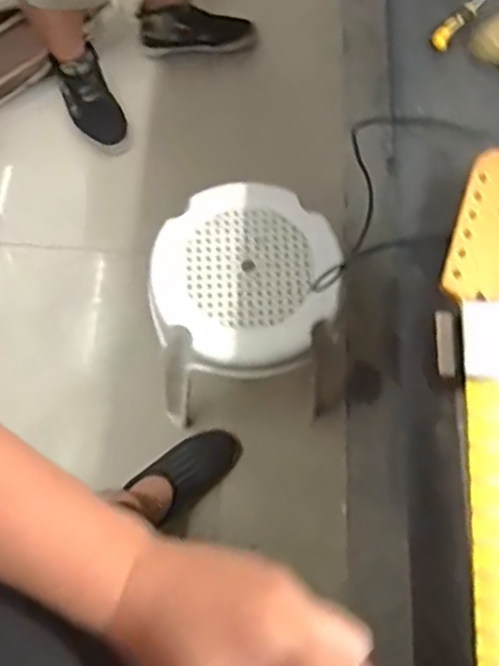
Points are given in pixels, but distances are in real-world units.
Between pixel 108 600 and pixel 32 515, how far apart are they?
6.2 cm

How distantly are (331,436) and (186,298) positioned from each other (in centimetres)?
52.2

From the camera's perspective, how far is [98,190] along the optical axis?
1.71 meters

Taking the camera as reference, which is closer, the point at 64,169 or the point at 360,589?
the point at 360,589

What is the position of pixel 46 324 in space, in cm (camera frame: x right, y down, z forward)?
(-40.5, -2.0, 142.5)

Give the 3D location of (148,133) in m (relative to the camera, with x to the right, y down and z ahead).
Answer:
(-0.253, -0.500, 1.731)

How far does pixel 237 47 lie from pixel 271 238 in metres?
0.80

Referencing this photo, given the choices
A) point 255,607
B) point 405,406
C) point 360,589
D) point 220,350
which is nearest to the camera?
point 255,607

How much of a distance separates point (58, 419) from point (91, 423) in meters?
0.06

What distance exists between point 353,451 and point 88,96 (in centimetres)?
101.8

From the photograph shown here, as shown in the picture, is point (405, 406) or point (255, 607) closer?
point (255, 607)

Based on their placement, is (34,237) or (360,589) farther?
(34,237)

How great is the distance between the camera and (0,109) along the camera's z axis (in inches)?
67.47

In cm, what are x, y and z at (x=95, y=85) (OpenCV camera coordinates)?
(-36.7, -58.8, 163.4)

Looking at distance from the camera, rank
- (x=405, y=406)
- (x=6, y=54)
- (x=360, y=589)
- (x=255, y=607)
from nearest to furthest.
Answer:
(x=255, y=607) < (x=405, y=406) < (x=360, y=589) < (x=6, y=54)

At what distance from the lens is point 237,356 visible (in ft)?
3.57

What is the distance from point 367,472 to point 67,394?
0.62 metres

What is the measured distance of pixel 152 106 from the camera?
5.672 ft

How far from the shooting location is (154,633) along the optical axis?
0.40 meters

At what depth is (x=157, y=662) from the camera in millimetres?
395

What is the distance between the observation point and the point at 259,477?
4.979 ft

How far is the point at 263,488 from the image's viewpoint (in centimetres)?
151.4

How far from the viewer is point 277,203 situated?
117.4cm
